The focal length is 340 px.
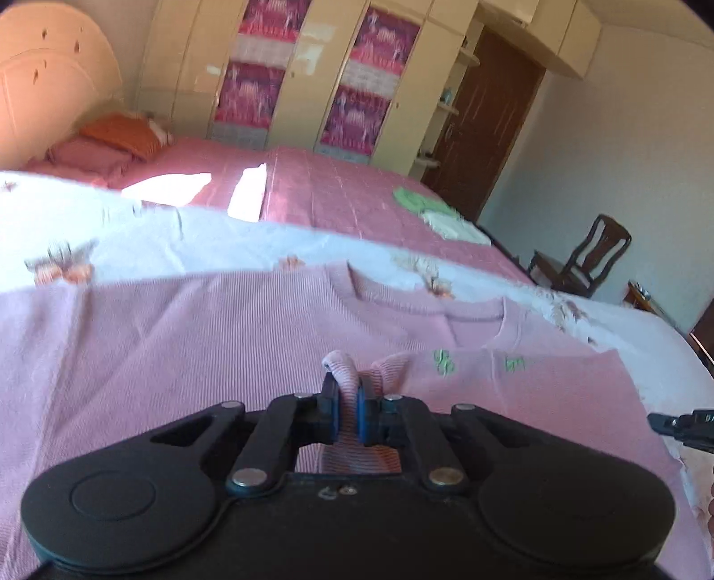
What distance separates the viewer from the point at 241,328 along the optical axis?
176 millimetres

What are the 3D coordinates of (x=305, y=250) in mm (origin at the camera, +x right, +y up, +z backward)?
(-41, 32, -268)

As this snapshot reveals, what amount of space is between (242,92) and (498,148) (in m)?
2.38

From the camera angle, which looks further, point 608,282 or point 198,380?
point 608,282

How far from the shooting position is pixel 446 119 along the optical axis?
2585mm

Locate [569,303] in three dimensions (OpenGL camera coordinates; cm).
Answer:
(30.1, -1.6, -40.4)

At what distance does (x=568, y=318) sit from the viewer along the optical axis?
14.04 inches

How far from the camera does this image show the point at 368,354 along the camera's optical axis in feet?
0.64

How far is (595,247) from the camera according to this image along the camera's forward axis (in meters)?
2.03

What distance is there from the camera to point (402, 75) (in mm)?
1922

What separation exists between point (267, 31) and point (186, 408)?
7.353ft

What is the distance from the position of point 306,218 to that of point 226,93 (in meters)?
1.53

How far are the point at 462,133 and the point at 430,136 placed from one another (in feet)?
1.13

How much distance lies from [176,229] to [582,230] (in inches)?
109.94

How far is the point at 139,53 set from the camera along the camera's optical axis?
1.32 m

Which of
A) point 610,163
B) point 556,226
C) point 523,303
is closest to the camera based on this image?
point 523,303

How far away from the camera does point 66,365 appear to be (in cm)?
10.9

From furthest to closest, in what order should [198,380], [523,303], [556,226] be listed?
[556,226] → [523,303] → [198,380]

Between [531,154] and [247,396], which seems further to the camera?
[531,154]

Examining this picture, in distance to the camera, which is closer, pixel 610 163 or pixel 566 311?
pixel 566 311

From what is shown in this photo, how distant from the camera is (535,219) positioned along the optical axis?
2.69 m

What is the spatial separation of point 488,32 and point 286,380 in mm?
3244

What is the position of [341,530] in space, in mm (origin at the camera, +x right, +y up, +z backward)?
(-2, -40, -46)
